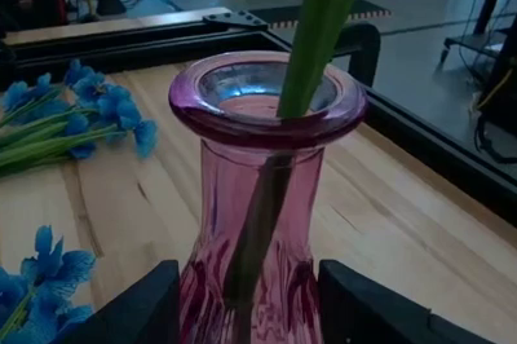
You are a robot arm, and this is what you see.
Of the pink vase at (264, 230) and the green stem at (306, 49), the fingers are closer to the pink vase.
